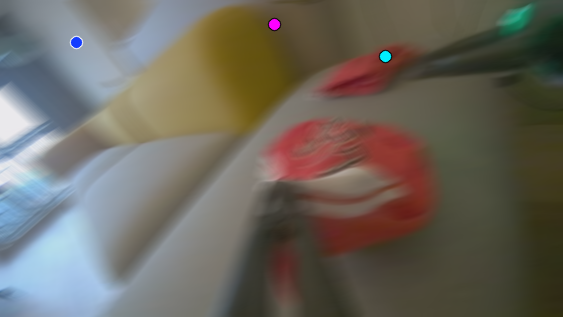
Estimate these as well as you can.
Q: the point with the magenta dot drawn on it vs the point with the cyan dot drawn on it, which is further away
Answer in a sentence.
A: The point with the magenta dot drawn on it is the farther one.
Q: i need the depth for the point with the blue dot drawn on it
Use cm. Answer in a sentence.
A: The point with the blue dot drawn on it sits about 171.3cm away.
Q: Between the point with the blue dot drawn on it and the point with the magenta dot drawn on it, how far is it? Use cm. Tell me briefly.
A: 201.9cm
